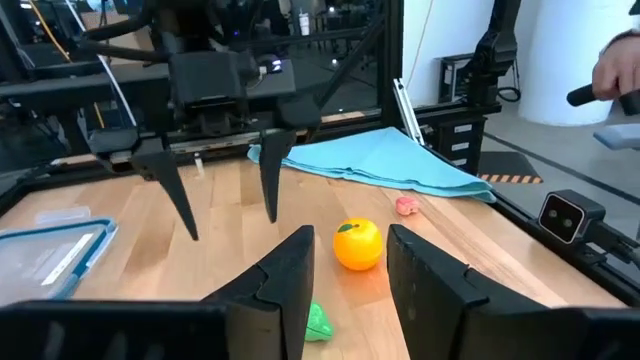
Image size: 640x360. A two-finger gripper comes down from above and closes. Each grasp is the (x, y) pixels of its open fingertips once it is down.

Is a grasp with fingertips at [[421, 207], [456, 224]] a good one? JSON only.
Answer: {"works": false, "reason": "misses"}

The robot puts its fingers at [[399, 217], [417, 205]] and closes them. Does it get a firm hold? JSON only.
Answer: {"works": true}

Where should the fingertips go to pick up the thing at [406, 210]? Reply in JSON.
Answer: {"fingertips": [[389, 210], [425, 209]]}

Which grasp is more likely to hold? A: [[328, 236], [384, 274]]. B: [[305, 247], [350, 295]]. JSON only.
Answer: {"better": "A", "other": "misses"}

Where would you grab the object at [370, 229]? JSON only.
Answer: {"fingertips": [[325, 252], [389, 251]]}

